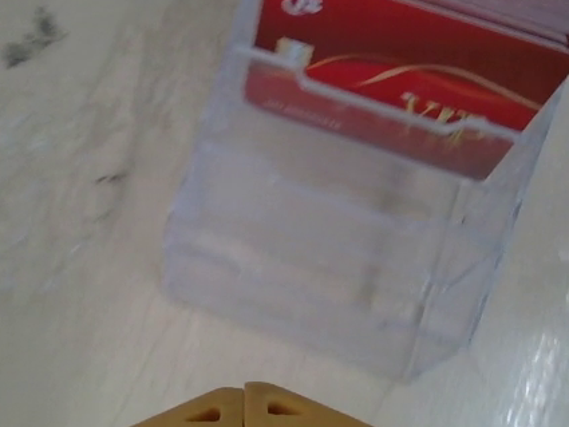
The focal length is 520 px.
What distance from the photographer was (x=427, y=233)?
0.217 meters

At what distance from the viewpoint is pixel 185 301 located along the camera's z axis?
0.680 feet

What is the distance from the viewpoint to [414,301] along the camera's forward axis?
0.213 meters

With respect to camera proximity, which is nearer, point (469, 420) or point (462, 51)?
point (462, 51)

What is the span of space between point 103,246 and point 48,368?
53 mm

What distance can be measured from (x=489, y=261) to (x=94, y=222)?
0.162m

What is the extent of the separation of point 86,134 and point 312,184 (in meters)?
0.098

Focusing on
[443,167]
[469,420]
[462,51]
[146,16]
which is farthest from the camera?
[146,16]

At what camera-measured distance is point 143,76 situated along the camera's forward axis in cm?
22.2

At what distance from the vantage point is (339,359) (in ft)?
0.679

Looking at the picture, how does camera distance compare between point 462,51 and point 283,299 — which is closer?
point 462,51

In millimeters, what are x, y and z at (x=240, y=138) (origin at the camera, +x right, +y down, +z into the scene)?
(-19, -32, 220)

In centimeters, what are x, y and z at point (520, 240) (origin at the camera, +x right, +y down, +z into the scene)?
(9.5, 1.1, 22.0)

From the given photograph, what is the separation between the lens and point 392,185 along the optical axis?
22.0cm

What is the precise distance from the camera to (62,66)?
0.221 metres

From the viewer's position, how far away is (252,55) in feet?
0.562

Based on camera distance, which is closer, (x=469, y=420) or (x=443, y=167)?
(x=443, y=167)

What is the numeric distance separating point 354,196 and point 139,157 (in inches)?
3.58

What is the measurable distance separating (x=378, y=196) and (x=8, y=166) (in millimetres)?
156

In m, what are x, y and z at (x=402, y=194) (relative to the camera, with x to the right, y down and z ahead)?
(0.048, -0.008, 0.220)

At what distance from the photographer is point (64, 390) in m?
0.198

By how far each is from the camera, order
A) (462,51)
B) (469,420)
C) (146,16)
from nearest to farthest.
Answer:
(462,51)
(469,420)
(146,16)

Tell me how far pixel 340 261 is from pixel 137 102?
0.109 m
